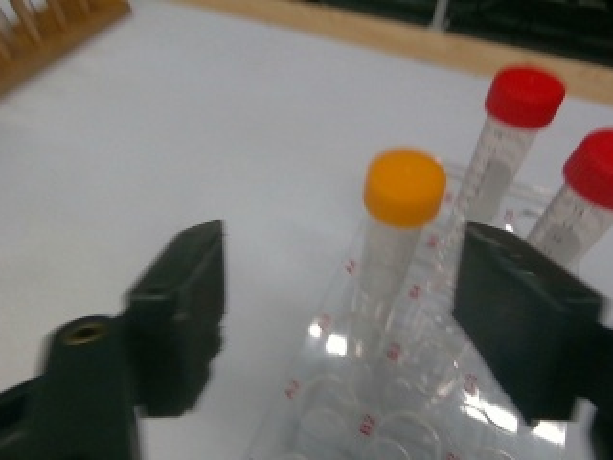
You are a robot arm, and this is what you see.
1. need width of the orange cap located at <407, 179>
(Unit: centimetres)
2.0 centimetres
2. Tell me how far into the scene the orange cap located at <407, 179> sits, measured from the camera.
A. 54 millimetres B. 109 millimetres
B
